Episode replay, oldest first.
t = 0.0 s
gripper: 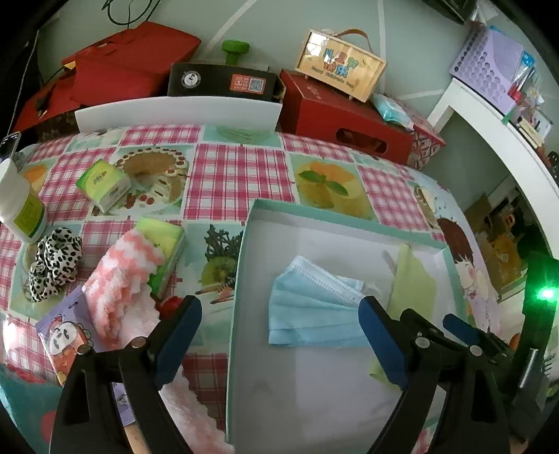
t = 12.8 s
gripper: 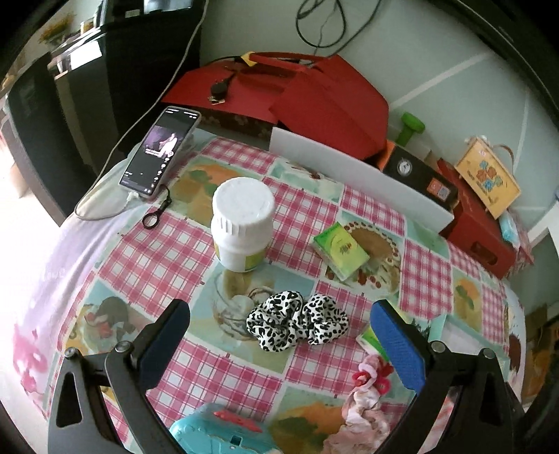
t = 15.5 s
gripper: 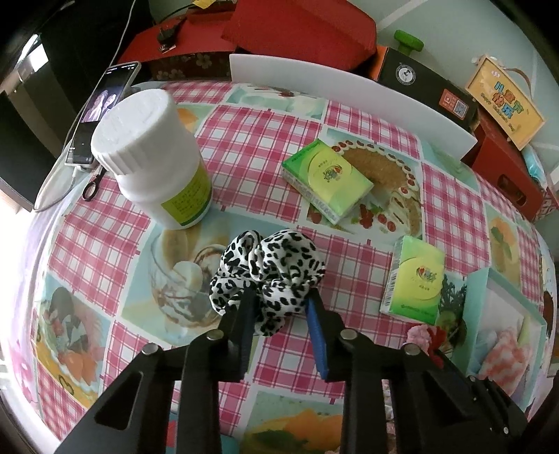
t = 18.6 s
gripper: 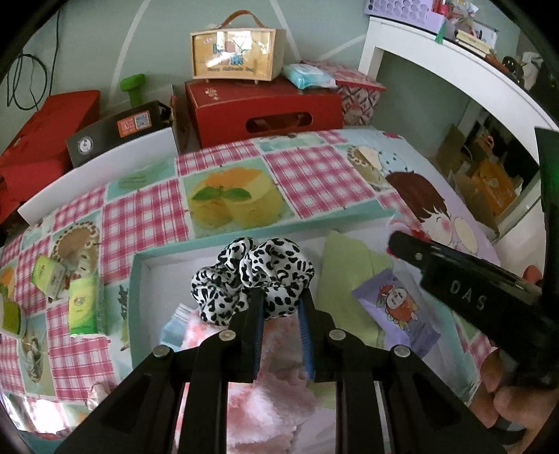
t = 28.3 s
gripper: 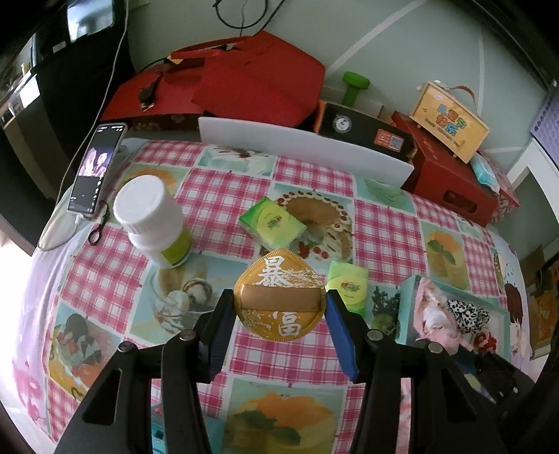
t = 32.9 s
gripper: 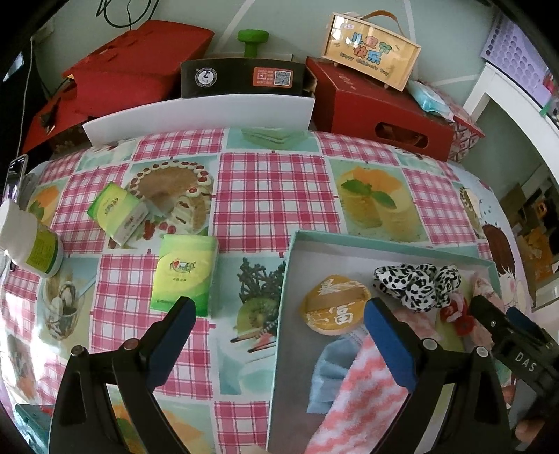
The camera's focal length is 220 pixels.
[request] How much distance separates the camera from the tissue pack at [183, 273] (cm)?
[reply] Somewhere near 14.4 centimetres.
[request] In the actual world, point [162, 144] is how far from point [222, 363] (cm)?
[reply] Just about 25.8 centimetres.
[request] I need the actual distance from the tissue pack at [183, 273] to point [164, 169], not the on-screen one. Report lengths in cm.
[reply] ~13.9 centimetres
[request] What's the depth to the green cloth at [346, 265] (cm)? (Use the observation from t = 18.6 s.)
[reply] 21.0 centimetres.
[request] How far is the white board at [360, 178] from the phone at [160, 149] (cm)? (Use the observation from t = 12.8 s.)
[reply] 34.2 centimetres or so.
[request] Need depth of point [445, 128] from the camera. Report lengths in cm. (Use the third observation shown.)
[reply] That's 21.3 centimetres.
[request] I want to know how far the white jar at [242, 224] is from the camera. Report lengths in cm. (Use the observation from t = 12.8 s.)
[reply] Around 15.5 centimetres.
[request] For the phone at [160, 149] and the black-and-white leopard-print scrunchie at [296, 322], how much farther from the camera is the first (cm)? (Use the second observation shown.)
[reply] Estimated 7.9 centimetres.
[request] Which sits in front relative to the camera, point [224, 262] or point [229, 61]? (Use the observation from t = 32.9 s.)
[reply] Point [224, 262] is nearer.
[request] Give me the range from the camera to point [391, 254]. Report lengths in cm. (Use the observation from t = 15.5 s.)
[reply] Roughly 16.2 centimetres from the viewpoint.
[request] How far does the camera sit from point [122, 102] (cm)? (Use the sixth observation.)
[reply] Close to 21.6 centimetres.
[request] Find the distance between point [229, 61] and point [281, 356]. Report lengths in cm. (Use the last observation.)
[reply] ~34.3 centimetres
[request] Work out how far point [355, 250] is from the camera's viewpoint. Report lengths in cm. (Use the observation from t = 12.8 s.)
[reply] It's about 25.1 centimetres away.
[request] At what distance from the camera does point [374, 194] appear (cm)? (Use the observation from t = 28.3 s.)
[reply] 30.8 centimetres or so.
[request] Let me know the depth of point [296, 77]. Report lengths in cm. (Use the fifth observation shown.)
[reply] 31.4 centimetres from the camera.
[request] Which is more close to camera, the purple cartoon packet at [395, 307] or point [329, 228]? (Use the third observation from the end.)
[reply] Looks like the purple cartoon packet at [395, 307].
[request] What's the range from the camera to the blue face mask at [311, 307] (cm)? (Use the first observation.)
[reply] That's 15.6 centimetres.
